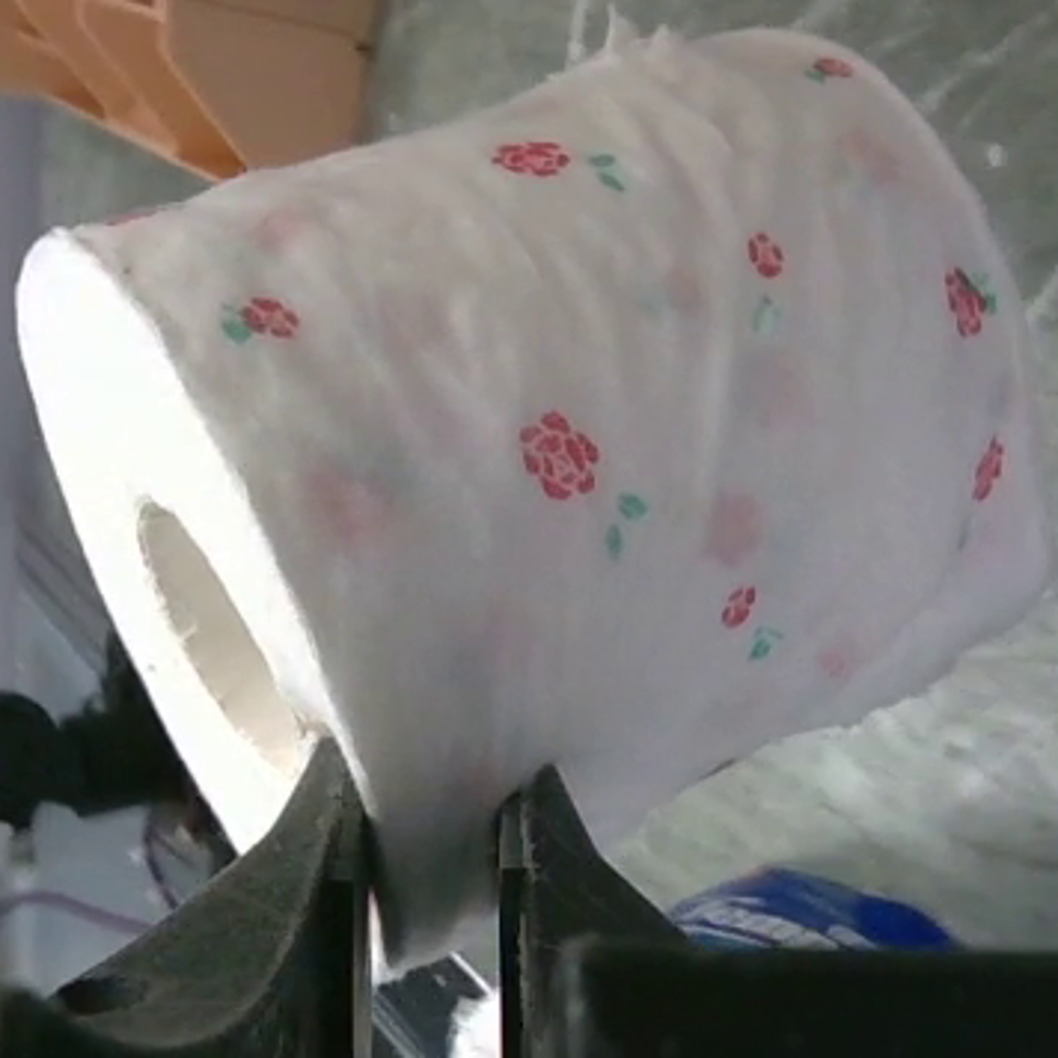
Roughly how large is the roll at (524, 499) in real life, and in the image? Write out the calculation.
Actual size ~ 14.5 cm
Edge pixels: (123, 633), (1025, 333)
Size in the image = sqrt((1025 - 123)**2 + (633 - 333)**2) = 951 px
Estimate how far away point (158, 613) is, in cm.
18.2
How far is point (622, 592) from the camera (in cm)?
13.4
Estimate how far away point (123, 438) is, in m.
0.145
